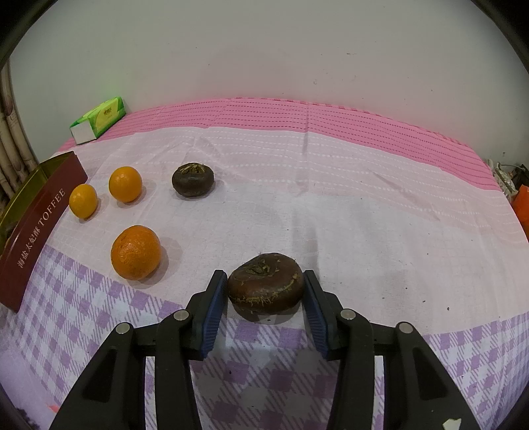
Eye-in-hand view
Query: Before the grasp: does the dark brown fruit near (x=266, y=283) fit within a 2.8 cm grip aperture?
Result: No
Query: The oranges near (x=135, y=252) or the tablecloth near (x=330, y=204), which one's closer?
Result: The oranges, it seems.
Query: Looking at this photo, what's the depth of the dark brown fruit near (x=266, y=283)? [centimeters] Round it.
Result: About 10 cm.
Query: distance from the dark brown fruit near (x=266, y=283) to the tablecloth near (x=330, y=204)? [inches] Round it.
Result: About 4 in.
